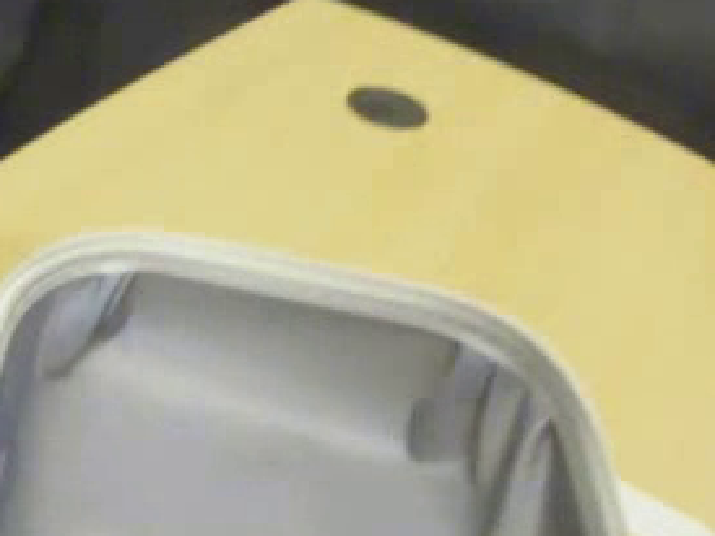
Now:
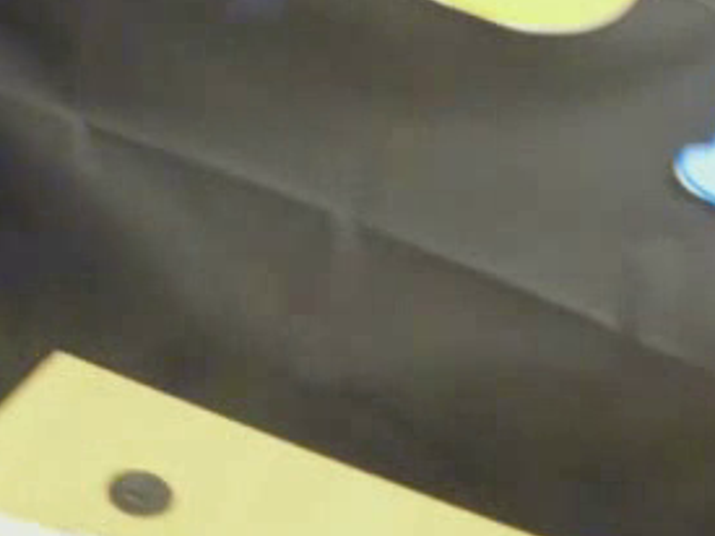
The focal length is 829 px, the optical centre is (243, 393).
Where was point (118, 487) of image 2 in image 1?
[362, 100]
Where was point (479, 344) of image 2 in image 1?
out of view
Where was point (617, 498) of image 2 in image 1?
out of view
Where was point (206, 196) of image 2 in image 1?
out of view
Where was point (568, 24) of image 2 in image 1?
out of view
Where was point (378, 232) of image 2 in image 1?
out of view
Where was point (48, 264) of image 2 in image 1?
out of view
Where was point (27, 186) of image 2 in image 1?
out of view
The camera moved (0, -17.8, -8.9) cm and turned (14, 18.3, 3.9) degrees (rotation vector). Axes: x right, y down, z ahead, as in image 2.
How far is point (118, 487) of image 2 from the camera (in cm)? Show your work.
Match in image 1: (362, 100)
Lens distortion: too large to triangulate
Estimated depth: about 71.2 cm
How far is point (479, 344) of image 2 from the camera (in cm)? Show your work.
Match in image 1: out of view, so can't triangulate
Estimated depth: about 89.6 cm
